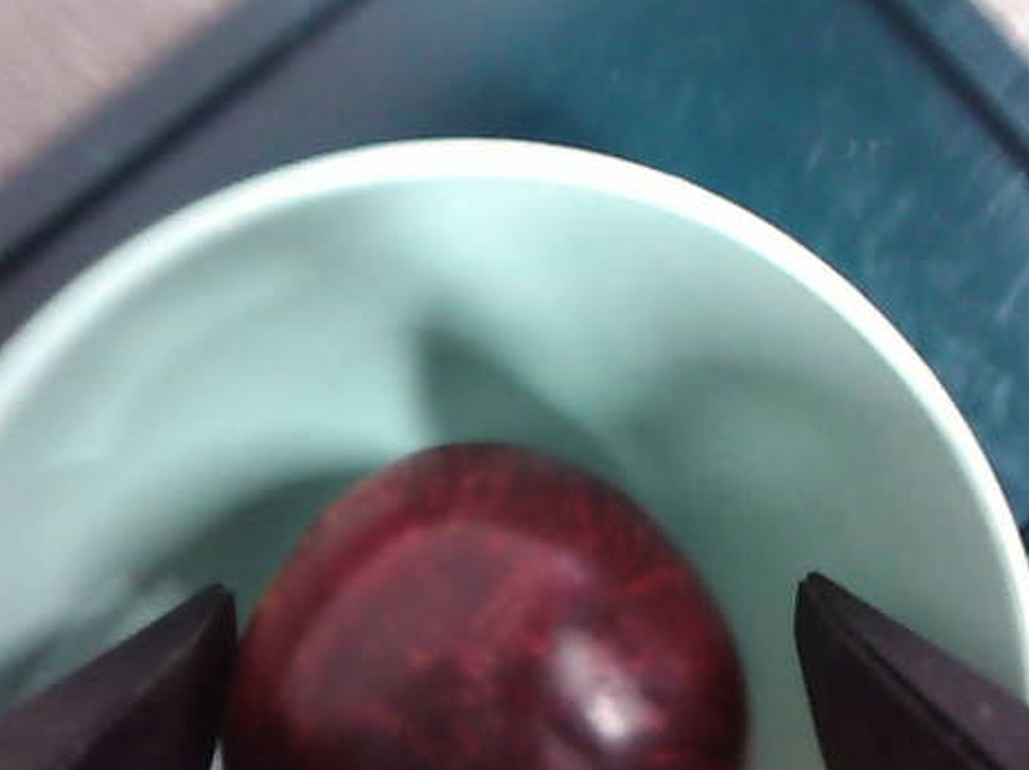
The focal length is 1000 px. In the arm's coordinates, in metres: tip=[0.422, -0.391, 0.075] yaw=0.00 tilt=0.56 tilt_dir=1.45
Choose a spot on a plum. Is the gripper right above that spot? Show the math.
Plum: at (486, 680)
Where the gripper would land: (528, 608)
Offset right in the image ≈ -0.006 m
Offset up in the image ≈ -0.006 m
Image right, in the arm's axes = (cos(yaw), sin(yaw)) = (cos(0.00), sin(0.00)) = (1.000, 0.000)
Image up, in the arm's axes = (-sin(yaw), cos(yaw)) = (0.000, 1.000)
Move = offset right × image right + offset up × image up = -0.006 × (1.000, 0.000) + (-0.006) × (0.000, 1.000) = (-0.006, -0.006) m
Goal = tip + move = (0.422, -0.391) + (-0.006, -0.006) = (0.416, -0.397) m
Distance to move = √((-0.006)² + (-0.006)²) = 0.008 m
Lined up (within 0.02 m)? 0.008 < 0.02, so yes
